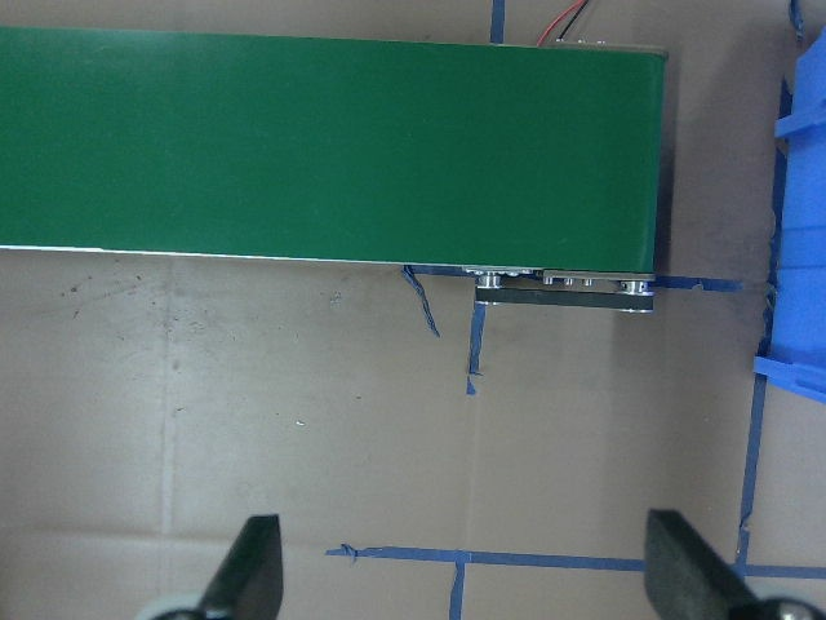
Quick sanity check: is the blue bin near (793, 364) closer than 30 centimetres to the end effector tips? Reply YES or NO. NO.
